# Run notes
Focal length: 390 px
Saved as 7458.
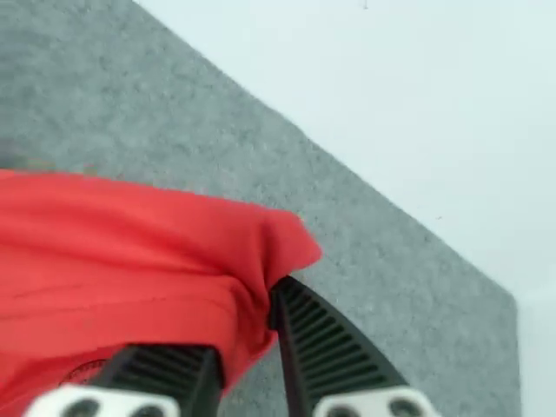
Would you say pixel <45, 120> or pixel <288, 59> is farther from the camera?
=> Between pixel <45, 120> and pixel <288, 59>, the greater distance from the camera belongs to pixel <288, 59>.
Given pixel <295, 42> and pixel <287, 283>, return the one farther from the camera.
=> In terms of distance to the camera, between pixel <295, 42> and pixel <287, 283> the larger belongs to pixel <295, 42>.
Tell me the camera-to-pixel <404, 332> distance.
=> Along the camera's viewing axis, pixel <404, 332> is 37.9 centimeters out.
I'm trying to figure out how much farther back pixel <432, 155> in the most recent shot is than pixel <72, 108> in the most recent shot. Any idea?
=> The additional distance from the camera to pixel <432, 155> in the most recent shot, beyond pixel <72, 108> in the most recent shot, is 10.7 centimeters.
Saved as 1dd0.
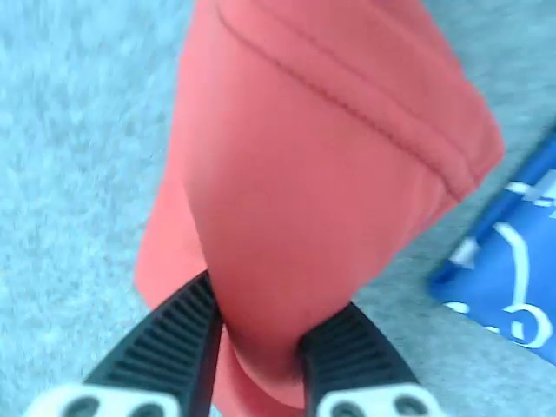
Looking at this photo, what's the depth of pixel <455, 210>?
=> The range from the camera to pixel <455, 210> is 21.8 centimeters.
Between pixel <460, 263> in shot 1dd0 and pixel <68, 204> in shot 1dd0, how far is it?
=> The segment joining pixel <68, 204> in shot 1dd0 and pixel <460, 263> in shot 1dd0 has a length of 22.7 centimeters.
